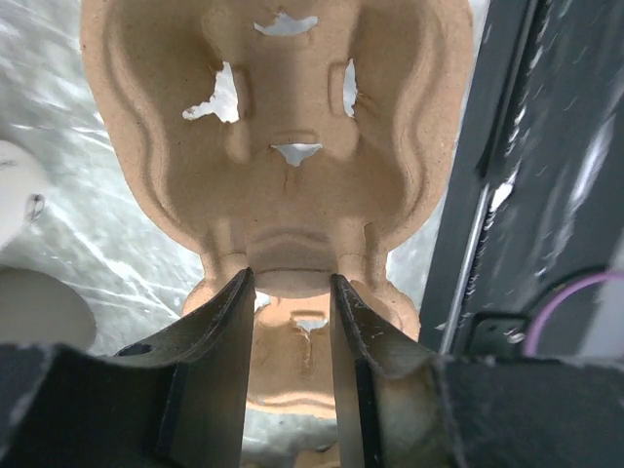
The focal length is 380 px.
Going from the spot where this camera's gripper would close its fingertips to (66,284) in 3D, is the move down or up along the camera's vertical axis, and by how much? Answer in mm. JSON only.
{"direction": "down", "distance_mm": 23}

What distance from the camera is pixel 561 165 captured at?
0.944 ft

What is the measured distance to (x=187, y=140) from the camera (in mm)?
132

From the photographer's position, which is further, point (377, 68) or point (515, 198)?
point (515, 198)

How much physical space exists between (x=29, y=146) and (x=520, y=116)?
0.35 m

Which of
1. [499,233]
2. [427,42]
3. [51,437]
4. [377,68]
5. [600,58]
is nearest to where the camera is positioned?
[51,437]

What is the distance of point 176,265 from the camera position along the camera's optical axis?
0.32m

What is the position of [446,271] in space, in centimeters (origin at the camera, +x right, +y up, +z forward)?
(11.8, -3.1, 33.2)

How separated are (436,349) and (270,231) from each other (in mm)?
294

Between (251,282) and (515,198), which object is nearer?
(251,282)

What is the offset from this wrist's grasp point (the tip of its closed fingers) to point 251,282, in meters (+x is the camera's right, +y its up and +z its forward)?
(-0.016, 0.001, -0.010)

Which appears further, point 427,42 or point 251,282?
point 251,282

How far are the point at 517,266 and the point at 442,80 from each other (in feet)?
0.90

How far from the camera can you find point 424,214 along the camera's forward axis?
0.415 feet

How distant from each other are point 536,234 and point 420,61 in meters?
0.27

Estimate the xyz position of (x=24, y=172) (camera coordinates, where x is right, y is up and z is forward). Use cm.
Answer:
(-19.4, 4.4, 25.6)

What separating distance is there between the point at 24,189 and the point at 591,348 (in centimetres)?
50.2

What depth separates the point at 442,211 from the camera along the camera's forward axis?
0.31m

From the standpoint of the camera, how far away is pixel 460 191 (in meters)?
0.30

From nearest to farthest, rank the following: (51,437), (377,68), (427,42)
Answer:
(51,437)
(427,42)
(377,68)

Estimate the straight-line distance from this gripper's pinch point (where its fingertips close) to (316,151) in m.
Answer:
0.05

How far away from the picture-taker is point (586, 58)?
25.6cm

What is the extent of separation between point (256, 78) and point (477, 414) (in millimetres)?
138

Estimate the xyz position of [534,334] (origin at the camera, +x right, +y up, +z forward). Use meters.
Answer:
(0.206, -0.091, 0.348)

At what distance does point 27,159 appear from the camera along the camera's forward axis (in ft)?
0.87

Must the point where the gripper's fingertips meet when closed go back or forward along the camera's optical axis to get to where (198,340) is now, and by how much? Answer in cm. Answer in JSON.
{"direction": "back", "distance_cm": 6.7}

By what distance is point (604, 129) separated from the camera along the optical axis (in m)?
0.28
